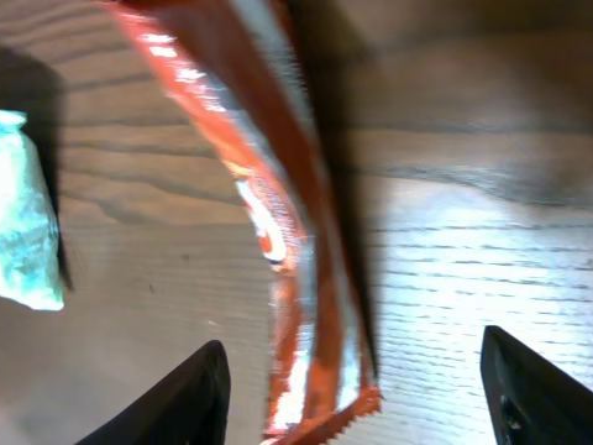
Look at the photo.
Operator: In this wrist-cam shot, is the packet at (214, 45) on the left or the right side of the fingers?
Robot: left
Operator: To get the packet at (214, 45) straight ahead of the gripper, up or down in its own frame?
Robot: up
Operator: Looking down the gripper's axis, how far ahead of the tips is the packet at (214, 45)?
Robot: about 3.3 centimeters
